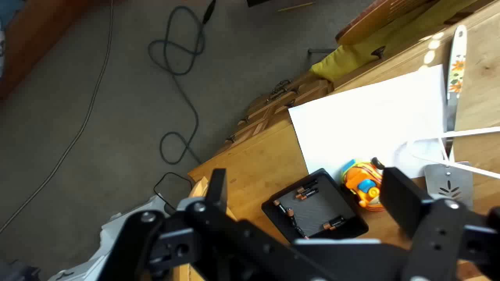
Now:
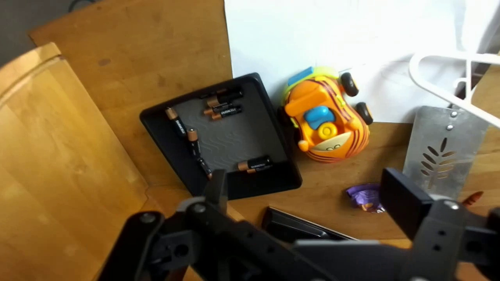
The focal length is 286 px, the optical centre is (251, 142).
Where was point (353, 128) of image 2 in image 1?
hidden
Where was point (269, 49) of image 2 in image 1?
[327, 154]
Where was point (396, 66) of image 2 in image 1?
[402, 147]
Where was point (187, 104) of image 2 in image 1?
[286, 194]
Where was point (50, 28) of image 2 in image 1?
[202, 169]
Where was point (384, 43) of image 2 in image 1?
[390, 139]
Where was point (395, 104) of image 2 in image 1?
[410, 167]
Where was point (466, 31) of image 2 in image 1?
[430, 125]
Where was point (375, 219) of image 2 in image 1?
hidden
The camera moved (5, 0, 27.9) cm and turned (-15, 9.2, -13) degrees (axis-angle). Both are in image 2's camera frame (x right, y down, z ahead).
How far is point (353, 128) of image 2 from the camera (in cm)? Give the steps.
Match in image 1: hidden, so can't triangulate
Depth by eye ≈ 31.2 cm
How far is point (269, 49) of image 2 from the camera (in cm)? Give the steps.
Match in image 1: (327, 154)
Lens distortion: small
Without the rotation = (327, 154) rotated by (15, -9.2, 13) degrees = (284, 91)
Parallax in y = 91 - 49 = 42 px
Pixels from centre = 91 - 142 = -51 px
Depth = (focal length * move down - pixels from centre * move ahead) / parallax = (286 * 0 - (-51) * 27.9) / 42 = (0 - (-1422.9)) / 42 = 1422.9 / 42 = 33.9 cm
